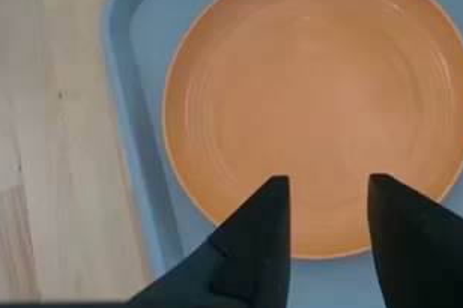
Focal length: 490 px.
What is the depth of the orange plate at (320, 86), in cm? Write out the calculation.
True size: about 24.9 cm
Edge pixels: (187, 193), (448, 18)
Apparent size = sqrt((448 - 187)^2 + (193 - 18)^2) = 314 px
Depth = focal length * true size / apparent size = 490 * 24.9 / 314 = 38.9 cm
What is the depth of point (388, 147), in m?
0.386
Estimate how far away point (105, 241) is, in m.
0.416
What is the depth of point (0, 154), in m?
0.462
